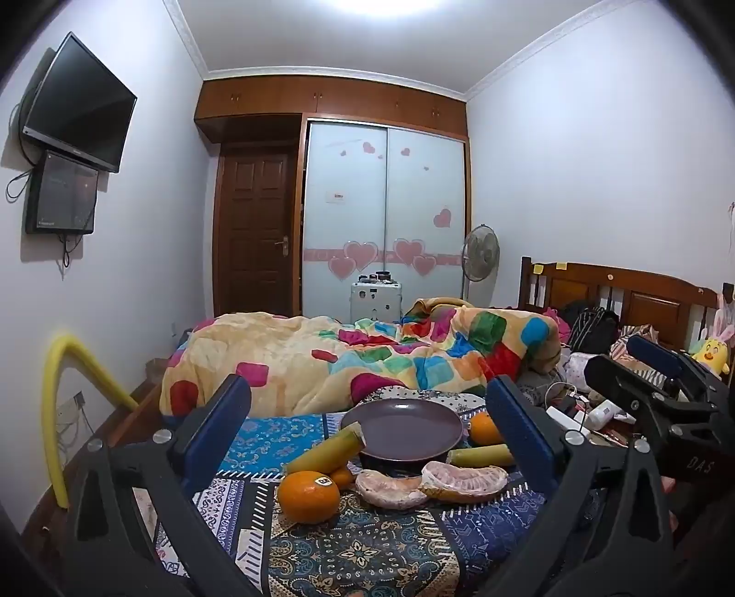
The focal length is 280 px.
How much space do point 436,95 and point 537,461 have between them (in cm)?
298.2

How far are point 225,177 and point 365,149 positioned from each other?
150.4 centimetres

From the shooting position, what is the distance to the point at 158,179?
1.425 metres

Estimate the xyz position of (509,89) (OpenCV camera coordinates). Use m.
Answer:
(1.131, -1.659, 1.604)

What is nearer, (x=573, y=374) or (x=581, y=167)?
(x=573, y=374)

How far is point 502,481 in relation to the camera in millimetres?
258

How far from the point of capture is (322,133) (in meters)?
2.091

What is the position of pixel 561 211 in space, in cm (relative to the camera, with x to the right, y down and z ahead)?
(117.9, -51.4, 137.6)

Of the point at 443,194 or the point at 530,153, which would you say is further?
the point at 443,194

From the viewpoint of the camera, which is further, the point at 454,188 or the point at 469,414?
the point at 454,188

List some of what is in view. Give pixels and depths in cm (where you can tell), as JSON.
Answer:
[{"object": "empty purple plate", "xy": [402, 430], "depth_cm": 41.6}, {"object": "yellow foam tube", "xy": [50, 413]}, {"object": "colourful quilt", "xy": [367, 354]}, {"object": "small orange fruit", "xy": [341, 477], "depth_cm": 28.4}, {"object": "wooden headboard", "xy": [619, 294]}]

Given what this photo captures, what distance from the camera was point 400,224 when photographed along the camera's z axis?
2323 mm

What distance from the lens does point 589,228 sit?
117.4 cm

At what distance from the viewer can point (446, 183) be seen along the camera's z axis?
7.697 feet

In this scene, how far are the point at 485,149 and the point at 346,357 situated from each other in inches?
88.21

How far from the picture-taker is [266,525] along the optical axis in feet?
0.694

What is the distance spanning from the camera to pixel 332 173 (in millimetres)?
2164

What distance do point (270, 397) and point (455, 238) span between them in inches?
87.28
